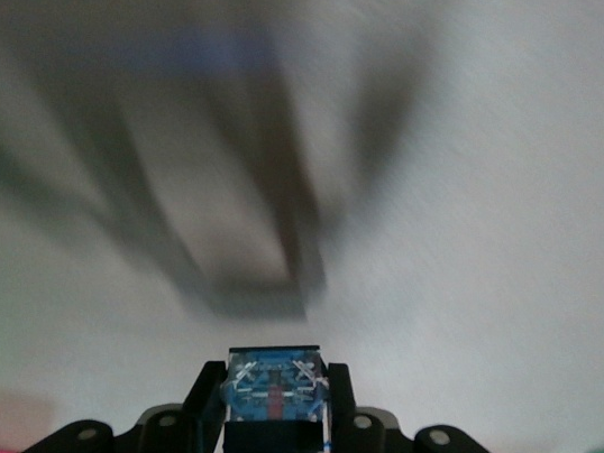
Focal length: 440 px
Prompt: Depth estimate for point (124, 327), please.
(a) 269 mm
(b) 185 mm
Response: b

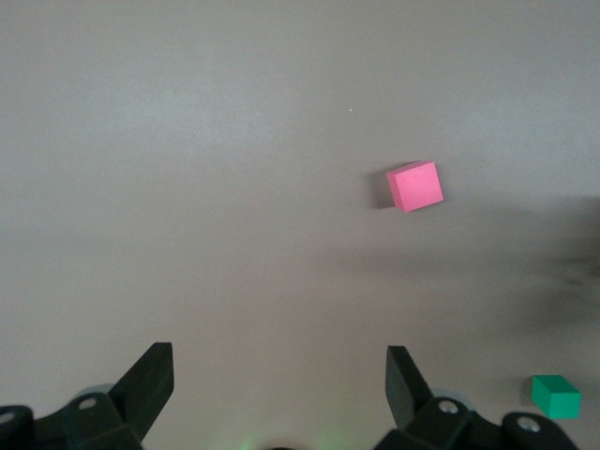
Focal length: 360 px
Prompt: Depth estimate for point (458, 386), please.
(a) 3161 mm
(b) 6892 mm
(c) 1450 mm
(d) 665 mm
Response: d

